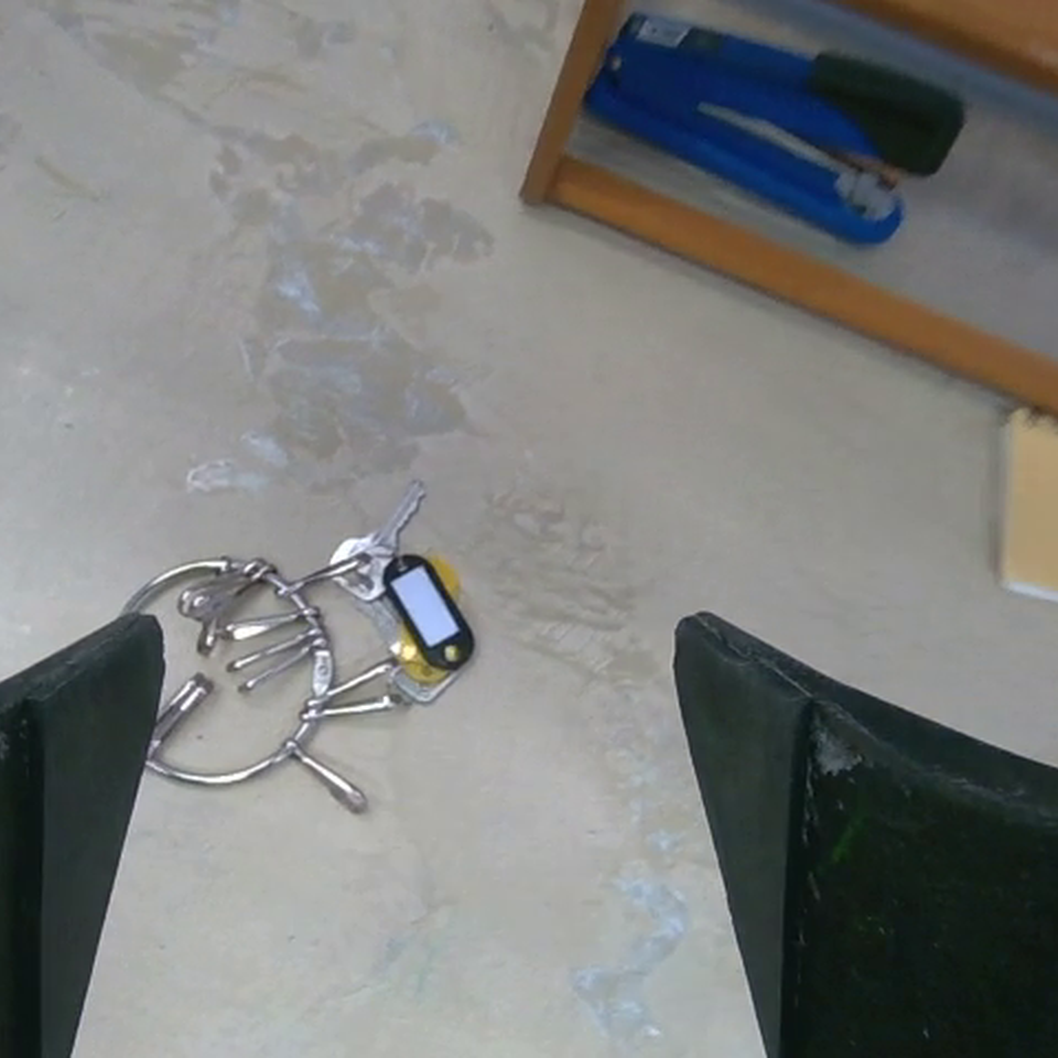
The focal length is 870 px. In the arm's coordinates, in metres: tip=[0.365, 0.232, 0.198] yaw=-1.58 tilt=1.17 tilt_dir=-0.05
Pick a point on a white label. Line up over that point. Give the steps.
White label: pixel (428, 611)
Spot straight below the gripper: (384, 716)
Gap right in the image ≈ 0.017 m
Gap up in the image ≈ 0.039 m
Image right, in the arm's axes = (cos(yaw), sin(yaw)) = (cos(-1.58), sin(-1.58)) = (-0.009, -1.000)
Image up, in the arm's axes = (-sin(yaw), cos(yaw)) = (1.000, -0.009)
Move = gap right · image right + gap up · image up = 0.017 · (-0.009, -1.000) + 0.039 · (1.000, -0.009) = (0.039, -0.017) m
Goal = tip + move = (0.365, 0.232) + (0.039, -0.017) = (0.404, 0.215) m
Length of the move = √(0.039² + (-0.017)²) = 0.043 m
Lined up to begin with (within 0.02 m)? 0.043 ≥ 0.02, so no
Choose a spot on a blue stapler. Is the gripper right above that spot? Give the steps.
Blue stapler: pixel (763, 111)
Spot straight below the gripper: (384, 716)
Gap right in the image ≈ 0.159 m
Gap up in the image ≈ 0.247 m
Image right, in the arm's axes = (cos(yaw), sin(yaw)) = (cos(-1.58), sin(-1.58)) = (-0.009, -1.000)
Image up, in the arm's axes = (-sin(yaw), cos(yaw)) = (1.000, -0.009)
Move = gap right · image right + gap up · image up = 0.159 · (-0.009, -1.000) + 0.247 · (1.000, -0.009) = (0.246, -0.161) m
Goal = tip + move = (0.365, 0.232) + (0.246, -0.161) = (0.611, 0.071) m
Length of the move = √(0.246² + (-0.161)²) = 0.294 m
Lined up (within 0.02 m)? 0.294 ≥ 0.02, so no
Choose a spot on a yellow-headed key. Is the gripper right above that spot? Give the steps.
Yellow-headed key: pixel (415, 657)
Spot straight below the gripper: (384, 716)
Gap right in the image ≈ 0.012 m
Gap up in the image ≈ 0.022 m
Image right, in the arm's axes = (cos(yaw), sin(yaw)) = (cos(-1.58), sin(-1.58)) = (-0.009, -1.000)
Image up, in the arm's axes = (-sin(yaw), cos(yaw)) = (1.000, -0.009)
Move = gap right · image right + gap up · image up = 0.012 · (-0.009, -1.000) + 0.022 · (1.000, -0.009) = (0.022, -0.012) m
Goal = tip + move = (0.365, 0.232) + (0.022, -0.012) = (0.387, 0.220) m
Length of the move = √(0.022² + (-0.012)²) = 0.025 m
Lined up (within 0.02 m)? 0.025 ≥ 0.02, so no
